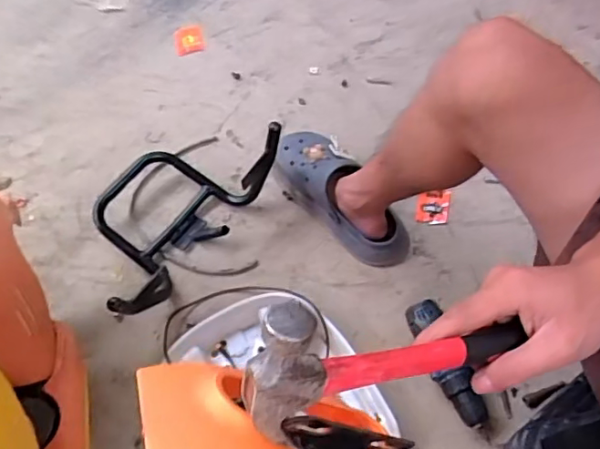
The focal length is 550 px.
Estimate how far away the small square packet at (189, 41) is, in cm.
107.7
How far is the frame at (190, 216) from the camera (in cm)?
82.3
